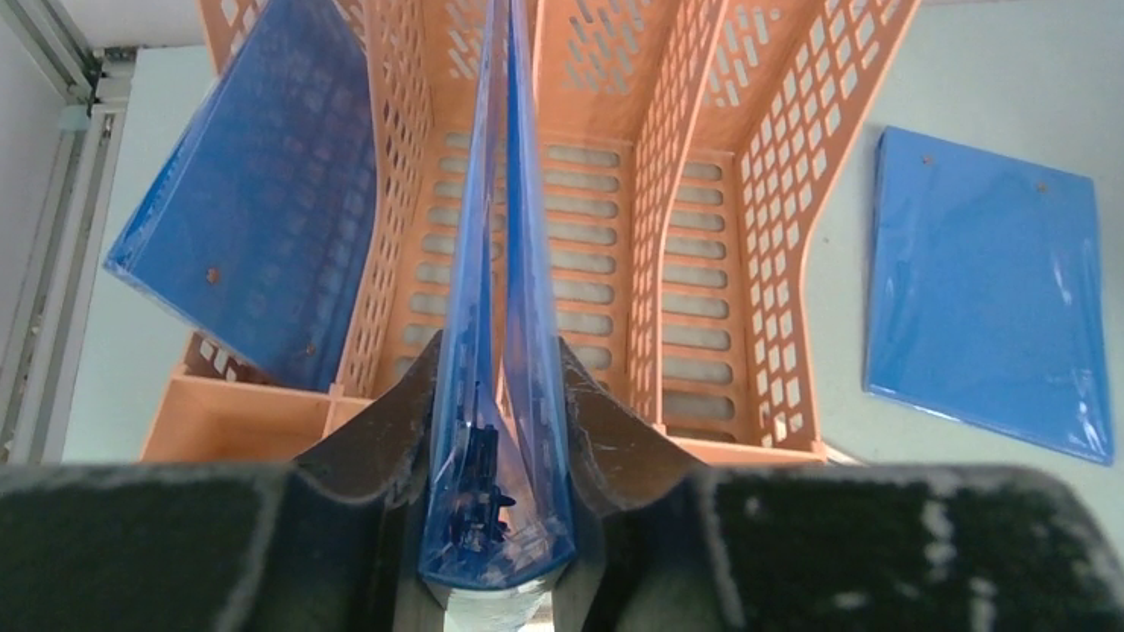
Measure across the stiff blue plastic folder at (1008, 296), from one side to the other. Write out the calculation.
Real span ~ 16.7 cm
Opposite edges: (872, 289), (1100, 301)
Apparent span = sqrt((1100 - 872)**2 + (301 - 289)**2) = 228 px
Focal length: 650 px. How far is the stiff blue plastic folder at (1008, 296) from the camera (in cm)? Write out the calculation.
Distance from the camera = focal length * real span / apparent span = 650 * 16.7 / 228 = 47.6 cm
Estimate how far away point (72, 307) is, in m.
0.455
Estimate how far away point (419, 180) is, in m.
0.477
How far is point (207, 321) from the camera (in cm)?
30.2
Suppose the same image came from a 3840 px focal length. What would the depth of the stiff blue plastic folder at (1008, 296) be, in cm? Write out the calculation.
Distance from the camera = focal length * real span / apparent span = 3840 * 16.7 / 228 = 281.3 cm
